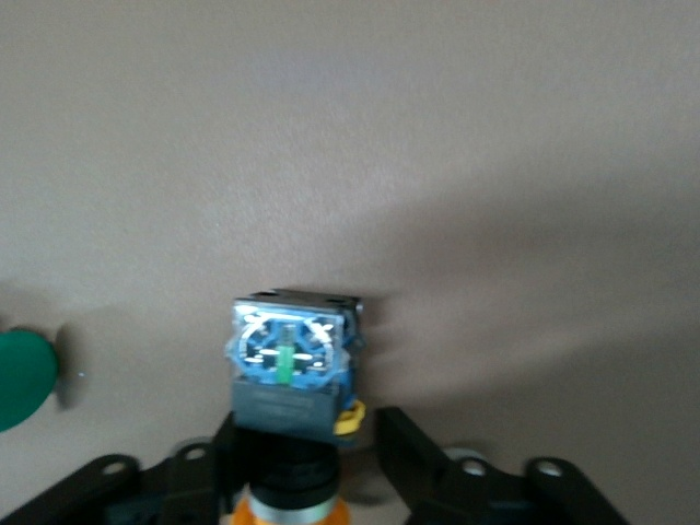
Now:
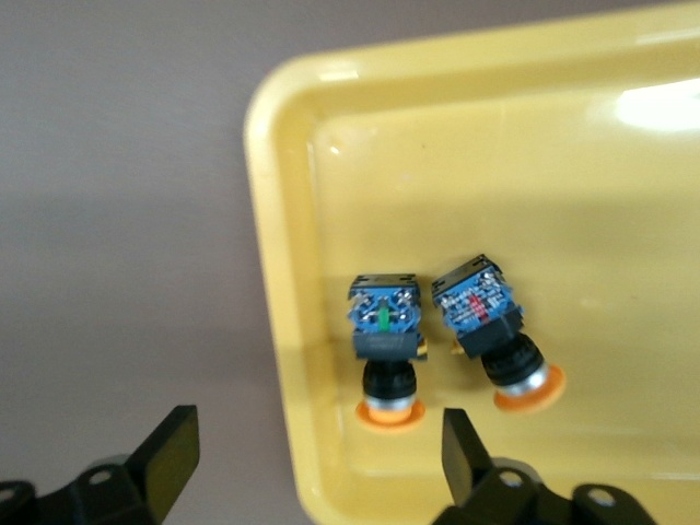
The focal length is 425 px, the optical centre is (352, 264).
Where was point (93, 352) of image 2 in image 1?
[484, 402]
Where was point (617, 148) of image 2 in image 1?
out of view
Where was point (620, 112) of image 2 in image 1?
out of view
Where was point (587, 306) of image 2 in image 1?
out of view
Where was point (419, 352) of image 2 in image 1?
moved
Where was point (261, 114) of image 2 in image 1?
out of view
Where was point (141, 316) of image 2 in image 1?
[576, 289]
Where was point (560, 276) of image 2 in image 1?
out of view
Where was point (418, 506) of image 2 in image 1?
out of view
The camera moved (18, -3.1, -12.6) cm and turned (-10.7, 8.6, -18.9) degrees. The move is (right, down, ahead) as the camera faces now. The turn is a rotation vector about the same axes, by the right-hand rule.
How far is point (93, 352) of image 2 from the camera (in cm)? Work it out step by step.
Same point in image 1: (484, 402)
Lens distortion: small
With the camera's turn undone = (484, 402) rotated by (10.7, -8.6, 18.9) degrees = (378, 339)
Parallax in x = 378 − 93 = 285 px
Pixels from centre = 378 − 352 = 26 px
Depth = (focal length × move right − pixels from centre × move ahead) / parallax = (425 × 18 − 26 × (-12.6)) / 285 = (7650 − (-327.6)) / 285 = 7977.6 / 285 = 28.0 cm
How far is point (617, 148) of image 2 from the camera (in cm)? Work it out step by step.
Same point in image 1: out of view, so can't triangulate
Depth by eye ≈ 20.7 cm
